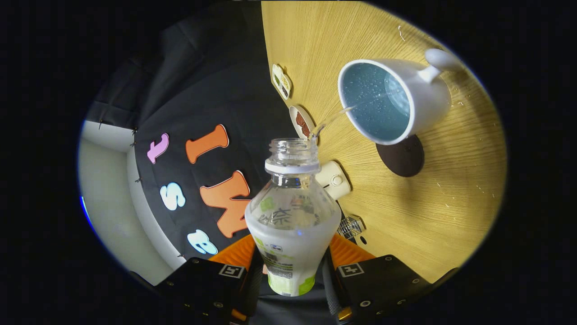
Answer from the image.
1. Check whether the bottle seen at 292,216 lies at a greater depth than the cup seen at 393,100. Yes or no?
No
2. From this vantage point, how far off is the spot at 284,247? No need to be exact.
About 73 mm
3. What depth would a depth sensor at the camera report for the spot at 210,200? No need to be exact.
About 689 mm
4. What's the z-distance of the spot at 348,131 from the camera? No need to be exact.
About 295 mm
5. The spot at 373,89 vs the spot at 194,210: is the first one farther from the camera? Yes or no?
No
6. Judging from the image, how far is the spot at 205,85 from the cup seen at 393,100? No need to be exact.
About 1066 mm
7. Measured from the camera, is the spot at 345,160 farther than the spot at 205,85? Yes or no?
No
